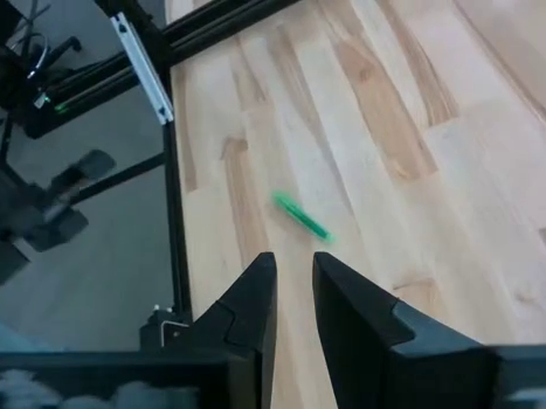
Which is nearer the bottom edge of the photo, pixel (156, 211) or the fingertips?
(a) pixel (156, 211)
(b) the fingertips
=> (b)
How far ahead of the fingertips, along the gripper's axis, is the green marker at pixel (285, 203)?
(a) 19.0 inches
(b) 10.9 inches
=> (b)
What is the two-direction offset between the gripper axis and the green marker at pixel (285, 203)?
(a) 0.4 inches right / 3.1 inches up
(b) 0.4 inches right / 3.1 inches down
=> (b)
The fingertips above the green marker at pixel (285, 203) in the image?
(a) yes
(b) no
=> (b)
